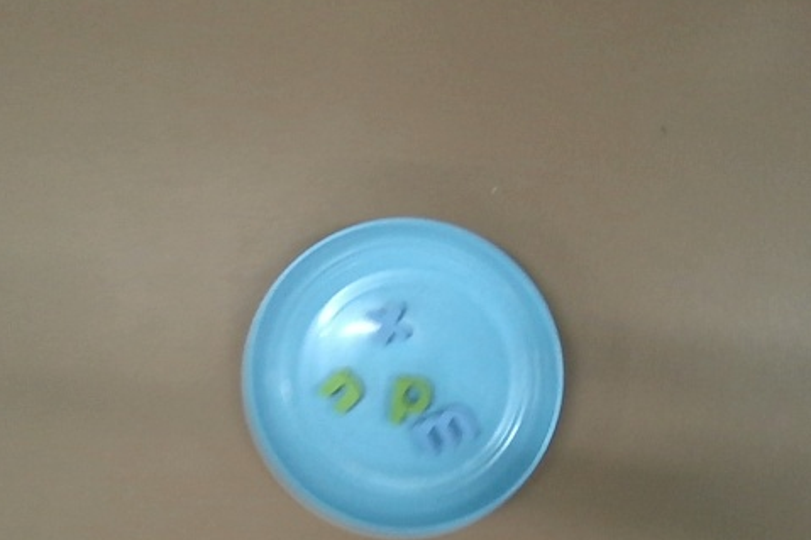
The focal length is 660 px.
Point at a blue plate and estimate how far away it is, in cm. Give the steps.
Pixel: (402, 363)
Edges: (244, 378), (562, 378)
Span in the image = 562 - 244 = 318 px
Actual span ≈ 19.9 cm
Distance = focal length · actual span / span in the image = 660 · 19.9 / 318 = 41.3 cm
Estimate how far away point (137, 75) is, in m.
0.446
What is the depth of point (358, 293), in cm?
42.9
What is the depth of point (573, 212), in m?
0.417
